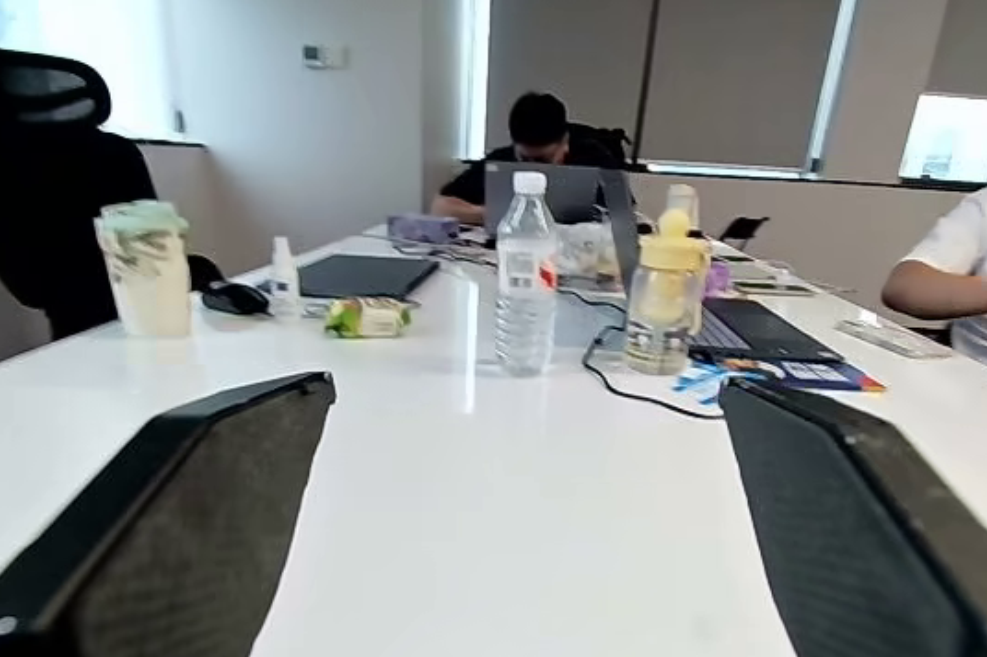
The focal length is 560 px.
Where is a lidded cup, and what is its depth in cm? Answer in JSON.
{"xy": [146, 267], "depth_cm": 65.0}
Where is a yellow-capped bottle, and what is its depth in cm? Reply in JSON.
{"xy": [661, 299], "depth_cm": 66.5}
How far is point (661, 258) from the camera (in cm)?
65.0
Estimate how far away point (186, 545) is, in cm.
6.2
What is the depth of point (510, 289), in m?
0.614
